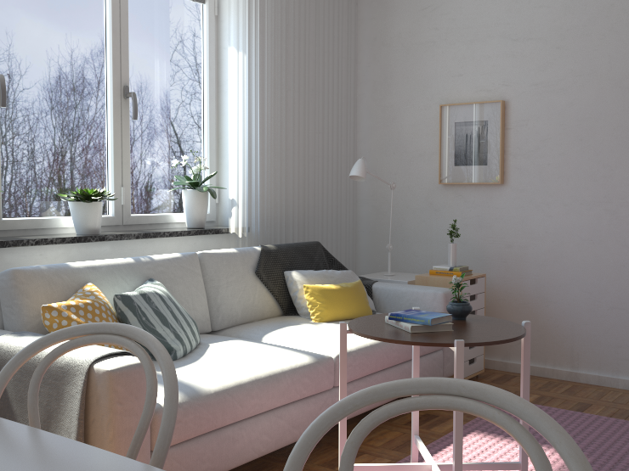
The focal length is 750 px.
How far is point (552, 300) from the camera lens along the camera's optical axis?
466cm

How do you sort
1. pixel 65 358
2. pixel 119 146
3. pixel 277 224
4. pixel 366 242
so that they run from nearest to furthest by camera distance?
pixel 65 358 < pixel 119 146 < pixel 277 224 < pixel 366 242

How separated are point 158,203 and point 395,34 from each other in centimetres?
211

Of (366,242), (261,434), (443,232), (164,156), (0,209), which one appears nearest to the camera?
(261,434)

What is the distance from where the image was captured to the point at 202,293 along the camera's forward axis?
369 centimetres

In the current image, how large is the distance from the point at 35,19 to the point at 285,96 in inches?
61.5

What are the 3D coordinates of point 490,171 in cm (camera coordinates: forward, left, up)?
(481, -111, 40)

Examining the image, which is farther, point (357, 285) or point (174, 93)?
point (174, 93)

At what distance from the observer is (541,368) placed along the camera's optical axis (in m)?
4.70

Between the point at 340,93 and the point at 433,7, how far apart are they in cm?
84

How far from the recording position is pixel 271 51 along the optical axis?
4.53 metres

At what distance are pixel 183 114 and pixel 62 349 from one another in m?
3.26

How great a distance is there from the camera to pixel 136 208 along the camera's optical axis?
13.6 feet

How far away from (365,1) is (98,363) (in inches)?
148

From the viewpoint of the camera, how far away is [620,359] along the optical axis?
4.44 meters

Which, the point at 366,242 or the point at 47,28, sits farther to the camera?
the point at 366,242

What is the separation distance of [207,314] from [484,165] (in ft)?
7.00

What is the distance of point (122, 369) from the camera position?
2.36 m

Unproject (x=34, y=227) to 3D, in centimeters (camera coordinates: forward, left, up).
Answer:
(360, 135, 4)

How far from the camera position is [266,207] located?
4.55 meters

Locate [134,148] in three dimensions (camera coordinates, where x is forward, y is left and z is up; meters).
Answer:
(4.13, 0.99, 0.48)

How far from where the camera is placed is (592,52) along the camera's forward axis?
4451 mm
